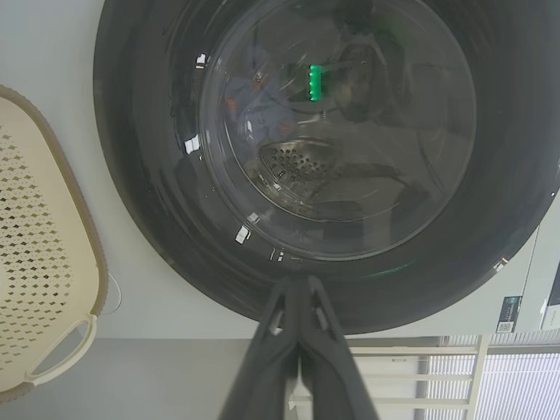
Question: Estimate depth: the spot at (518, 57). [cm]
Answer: 29 cm.

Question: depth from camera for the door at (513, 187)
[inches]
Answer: 13 in.

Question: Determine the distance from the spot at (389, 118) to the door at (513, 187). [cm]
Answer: 14 cm.

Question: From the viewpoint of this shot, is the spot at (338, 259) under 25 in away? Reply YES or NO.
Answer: YES.

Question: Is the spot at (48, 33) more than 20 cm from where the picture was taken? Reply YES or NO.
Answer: YES.

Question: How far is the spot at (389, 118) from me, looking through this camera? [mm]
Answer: 363 mm.

